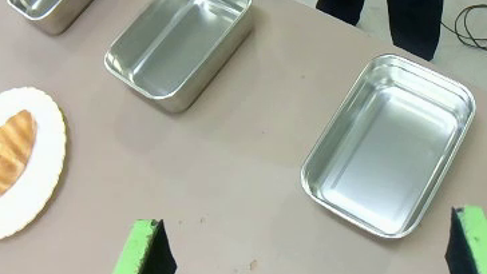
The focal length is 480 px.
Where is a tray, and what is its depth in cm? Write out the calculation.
Pixel: (388, 145)
Edge pixels: (346, 219), (431, 70)
Span in pixels = sqrt((431 - 346)^2 + (219 - 70)^2) = 172 px
Physical span ≈ 18.3 cm
Depth = focal length * physical span / span in pixels = 480 * 18.3 / 172 = 51.1 cm
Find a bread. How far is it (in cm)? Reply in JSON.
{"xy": [6, 153], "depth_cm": 55.5}
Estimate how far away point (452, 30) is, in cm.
162.0
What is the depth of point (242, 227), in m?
0.514
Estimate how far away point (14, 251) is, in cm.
53.6
